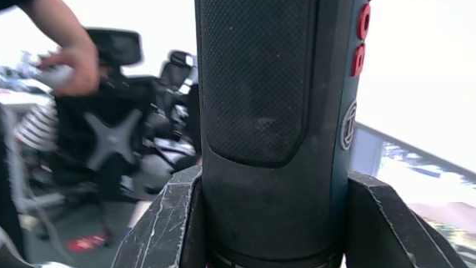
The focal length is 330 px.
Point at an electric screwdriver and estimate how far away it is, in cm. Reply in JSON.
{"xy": [283, 6], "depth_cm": 5.6}
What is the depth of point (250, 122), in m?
0.064
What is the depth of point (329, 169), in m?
0.069
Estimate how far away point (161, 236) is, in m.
0.062
